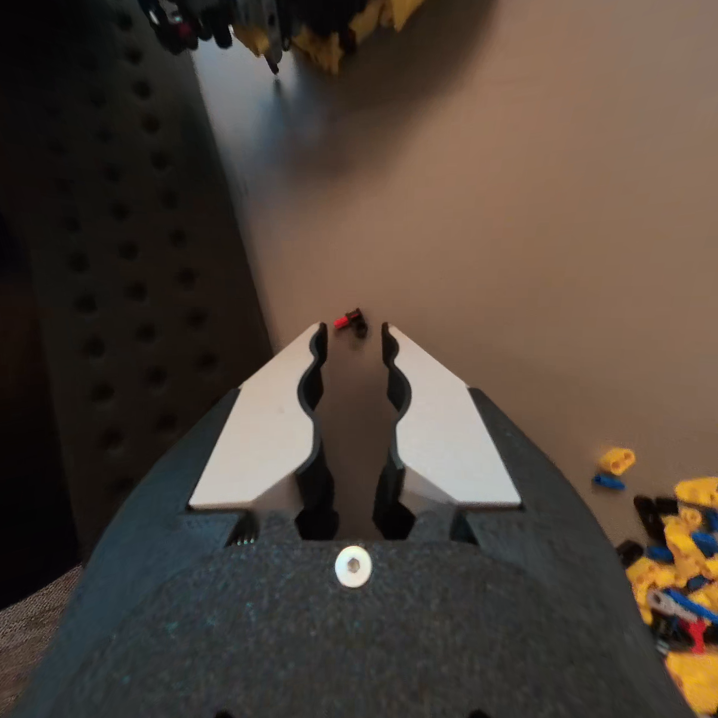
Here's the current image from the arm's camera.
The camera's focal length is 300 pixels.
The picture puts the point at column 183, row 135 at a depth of sixteen centimetres.
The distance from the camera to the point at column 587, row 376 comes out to seventeen centimetres.
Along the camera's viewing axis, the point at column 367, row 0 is seventeen centimetres out.
